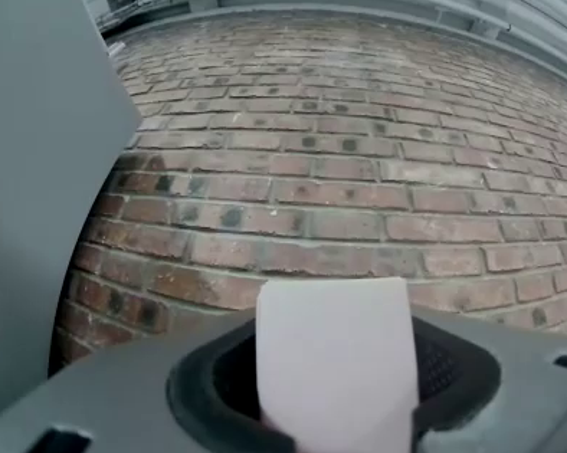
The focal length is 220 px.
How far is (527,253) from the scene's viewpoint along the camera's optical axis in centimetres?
25.6

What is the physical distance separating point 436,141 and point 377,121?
0.144 metres

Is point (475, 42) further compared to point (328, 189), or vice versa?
point (475, 42)

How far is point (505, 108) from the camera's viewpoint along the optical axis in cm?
40.3

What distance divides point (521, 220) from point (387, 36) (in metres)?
0.859

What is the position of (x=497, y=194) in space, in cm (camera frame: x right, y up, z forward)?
(43.3, 5.3, 31.1)

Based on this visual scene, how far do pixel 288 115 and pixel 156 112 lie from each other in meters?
0.372

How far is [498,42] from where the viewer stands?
0.643m

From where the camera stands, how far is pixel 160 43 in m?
0.772

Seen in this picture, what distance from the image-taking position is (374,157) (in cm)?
38.1

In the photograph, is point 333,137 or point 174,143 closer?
point 333,137

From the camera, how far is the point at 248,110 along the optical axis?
0.475 metres

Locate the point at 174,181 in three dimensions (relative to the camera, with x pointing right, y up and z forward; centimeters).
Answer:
(-21.5, 8.2, 41.3)

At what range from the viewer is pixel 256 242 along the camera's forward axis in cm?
34.4

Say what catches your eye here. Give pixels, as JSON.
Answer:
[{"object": "folder", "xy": [338, 378]}]

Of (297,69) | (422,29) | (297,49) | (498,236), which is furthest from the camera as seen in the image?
(422,29)

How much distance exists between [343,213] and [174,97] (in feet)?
1.874

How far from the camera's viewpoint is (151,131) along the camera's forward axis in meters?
0.490
